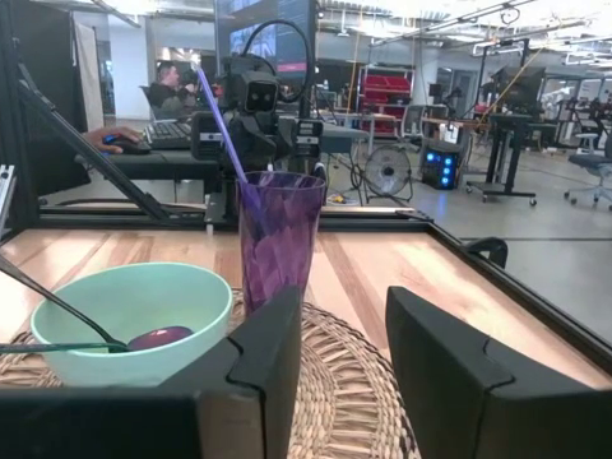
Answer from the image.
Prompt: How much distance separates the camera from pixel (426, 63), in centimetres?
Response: Maybe 527.7 cm.

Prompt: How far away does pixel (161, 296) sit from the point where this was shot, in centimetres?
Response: About 38.9 cm.

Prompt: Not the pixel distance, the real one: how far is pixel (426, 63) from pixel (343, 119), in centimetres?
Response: I'd say 134.4 cm.

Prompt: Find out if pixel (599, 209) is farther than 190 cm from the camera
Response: yes

